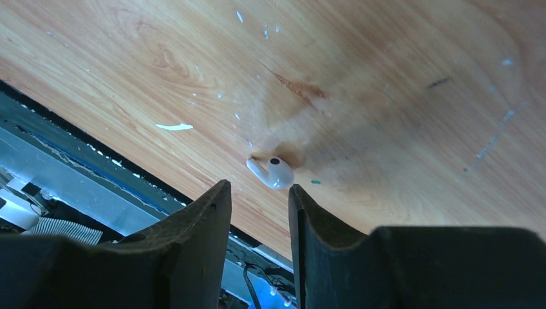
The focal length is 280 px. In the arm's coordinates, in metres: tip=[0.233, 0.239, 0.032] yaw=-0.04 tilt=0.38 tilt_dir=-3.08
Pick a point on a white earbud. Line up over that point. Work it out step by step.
White earbud: at (277, 178)
Going straight down, the gripper lands at: (268, 167)
Error right in the picture ≈ 0.007 m
Error up in the picture ≈ -0.003 m
Picture right, in the arm's axes = (cos(yaw), sin(yaw)) = (cos(-0.04), sin(-0.04)) = (0.999, -0.040)
Picture up, in the arm's axes = (-sin(yaw), cos(yaw)) = (0.040, 0.999)
Move = error right × picture right + error up × picture up = 0.007 × (0.999, -0.040) + (-0.003) × (0.040, 0.999) = (0.007, -0.003) m
Goal = tip + move = (0.233, 0.239) + (0.007, -0.003) = (0.240, 0.236) m
Length of the move = √(0.007² + (-0.003)²) = 0.008 m
Lined up before moving (within 0.02 m)? 0.008 < 0.02, so yes
